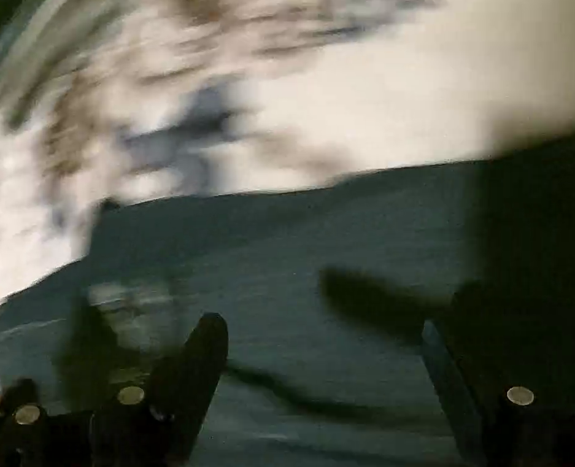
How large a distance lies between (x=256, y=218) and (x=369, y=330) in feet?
0.277

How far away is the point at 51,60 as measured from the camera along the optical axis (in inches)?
13.71

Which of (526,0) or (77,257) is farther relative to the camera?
(77,257)

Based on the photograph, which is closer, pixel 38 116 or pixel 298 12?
pixel 298 12

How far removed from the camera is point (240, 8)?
0.226 metres

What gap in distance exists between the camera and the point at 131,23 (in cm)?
28.5

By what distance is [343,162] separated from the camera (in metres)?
0.186

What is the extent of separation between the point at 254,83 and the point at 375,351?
0.546ft

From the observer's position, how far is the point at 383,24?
18.0cm

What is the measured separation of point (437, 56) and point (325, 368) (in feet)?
0.563

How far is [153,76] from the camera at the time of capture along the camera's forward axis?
25.8 cm

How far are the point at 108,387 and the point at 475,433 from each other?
0.265 metres

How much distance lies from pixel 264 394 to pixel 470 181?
0.156 meters

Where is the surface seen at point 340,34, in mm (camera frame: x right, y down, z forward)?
(28, -113, 191)

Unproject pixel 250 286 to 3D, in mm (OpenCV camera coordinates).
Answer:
(-21, 29, 204)

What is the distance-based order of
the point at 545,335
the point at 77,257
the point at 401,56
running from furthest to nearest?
1. the point at 77,257
2. the point at 401,56
3. the point at 545,335

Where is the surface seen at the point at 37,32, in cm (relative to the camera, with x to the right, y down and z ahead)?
(-29.9, -22.2, 31.6)

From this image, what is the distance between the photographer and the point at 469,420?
7.4 centimetres

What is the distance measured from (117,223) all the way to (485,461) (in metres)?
0.265

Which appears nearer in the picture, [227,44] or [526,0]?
[526,0]

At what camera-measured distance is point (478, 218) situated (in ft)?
0.507

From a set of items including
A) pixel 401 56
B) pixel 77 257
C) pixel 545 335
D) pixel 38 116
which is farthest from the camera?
pixel 38 116

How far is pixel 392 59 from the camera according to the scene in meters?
0.177
